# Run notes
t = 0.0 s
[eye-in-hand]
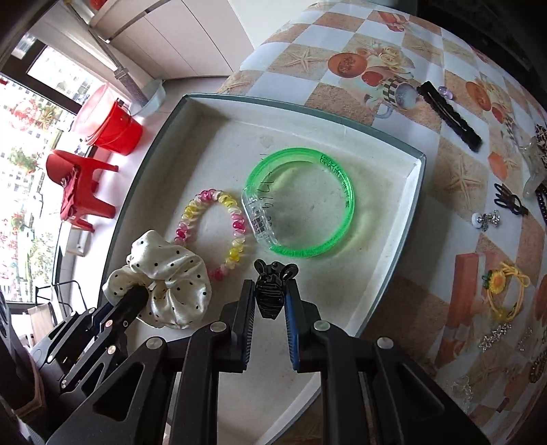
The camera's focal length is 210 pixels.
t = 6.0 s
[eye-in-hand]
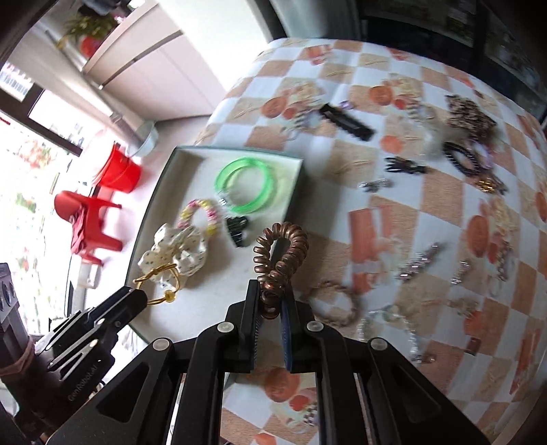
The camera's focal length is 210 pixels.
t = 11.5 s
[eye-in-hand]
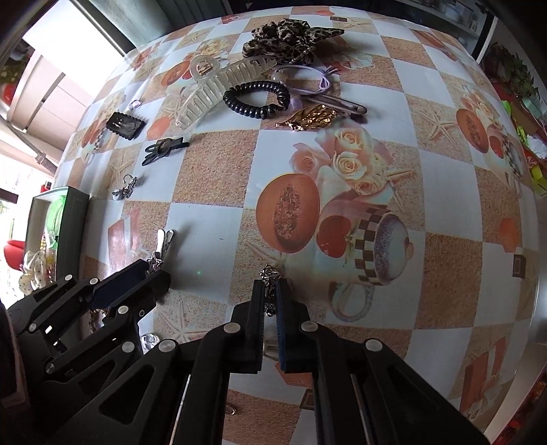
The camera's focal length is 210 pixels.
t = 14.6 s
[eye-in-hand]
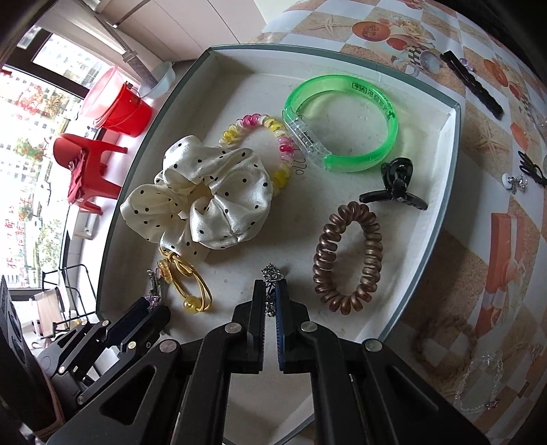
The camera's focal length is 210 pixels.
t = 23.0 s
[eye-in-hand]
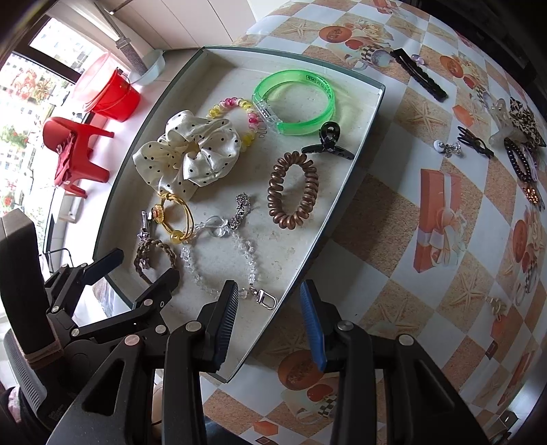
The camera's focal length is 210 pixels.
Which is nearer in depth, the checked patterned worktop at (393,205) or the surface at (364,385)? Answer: the surface at (364,385)
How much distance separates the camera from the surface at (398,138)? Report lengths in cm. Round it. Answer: ~15 cm
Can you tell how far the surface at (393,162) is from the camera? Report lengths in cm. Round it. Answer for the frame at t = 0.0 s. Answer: ~12 cm
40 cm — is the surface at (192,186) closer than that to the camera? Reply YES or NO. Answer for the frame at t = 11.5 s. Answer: YES
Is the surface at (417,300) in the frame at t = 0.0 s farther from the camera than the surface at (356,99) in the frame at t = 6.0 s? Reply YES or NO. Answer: NO
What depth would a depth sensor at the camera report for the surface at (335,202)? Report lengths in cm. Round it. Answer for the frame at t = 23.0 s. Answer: ~13 cm
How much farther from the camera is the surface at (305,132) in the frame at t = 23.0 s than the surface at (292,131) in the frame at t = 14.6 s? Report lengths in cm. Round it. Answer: 4 cm
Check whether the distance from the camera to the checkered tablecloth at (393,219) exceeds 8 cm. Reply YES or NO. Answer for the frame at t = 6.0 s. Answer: YES
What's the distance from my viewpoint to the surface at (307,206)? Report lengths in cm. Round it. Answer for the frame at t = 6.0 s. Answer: ~24 cm
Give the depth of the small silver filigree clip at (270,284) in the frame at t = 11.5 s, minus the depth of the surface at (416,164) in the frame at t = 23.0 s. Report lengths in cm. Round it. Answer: -2 cm
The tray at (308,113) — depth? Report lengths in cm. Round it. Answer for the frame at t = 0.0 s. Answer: ~13 cm
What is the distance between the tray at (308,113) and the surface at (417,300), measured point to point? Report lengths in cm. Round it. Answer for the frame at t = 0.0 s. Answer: ~15 cm
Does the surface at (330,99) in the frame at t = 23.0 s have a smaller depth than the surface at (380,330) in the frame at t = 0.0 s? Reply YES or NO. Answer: NO
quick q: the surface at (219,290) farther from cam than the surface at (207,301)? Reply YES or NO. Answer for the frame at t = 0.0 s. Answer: YES
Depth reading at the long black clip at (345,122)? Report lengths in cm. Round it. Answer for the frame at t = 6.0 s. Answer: ~24 cm
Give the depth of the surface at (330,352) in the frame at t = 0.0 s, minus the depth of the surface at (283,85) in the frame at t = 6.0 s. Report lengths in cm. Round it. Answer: -24 cm
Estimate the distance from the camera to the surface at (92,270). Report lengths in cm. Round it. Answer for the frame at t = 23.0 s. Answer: ~15 cm
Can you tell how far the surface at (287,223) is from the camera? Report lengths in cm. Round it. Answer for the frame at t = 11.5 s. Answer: ~13 cm
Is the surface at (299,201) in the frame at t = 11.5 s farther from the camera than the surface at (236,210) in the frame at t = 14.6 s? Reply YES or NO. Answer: YES
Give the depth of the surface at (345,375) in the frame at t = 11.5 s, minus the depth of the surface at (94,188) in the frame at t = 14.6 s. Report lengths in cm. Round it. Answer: -83 cm
